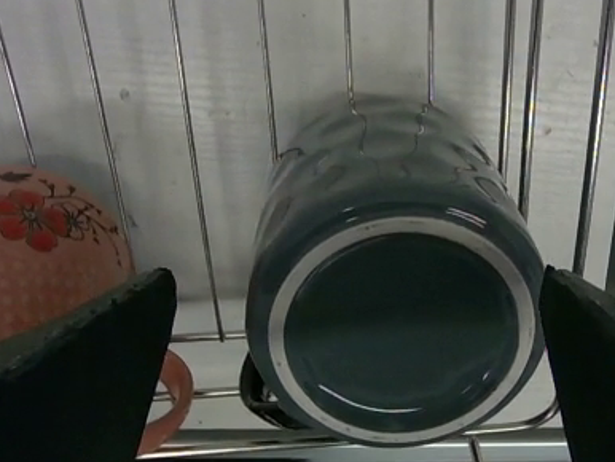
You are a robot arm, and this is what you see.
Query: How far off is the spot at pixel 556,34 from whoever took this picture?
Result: About 23.7 cm
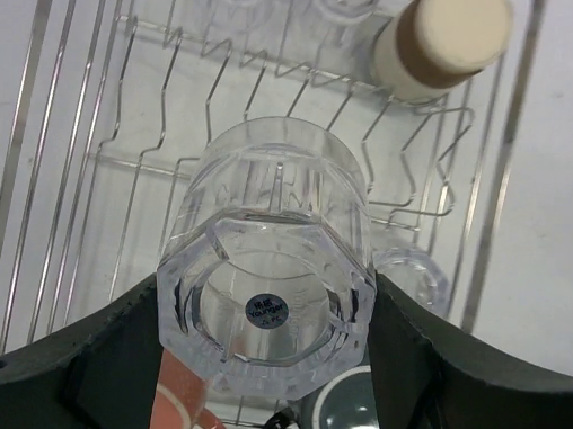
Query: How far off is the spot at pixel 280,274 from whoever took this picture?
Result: About 12.7 cm
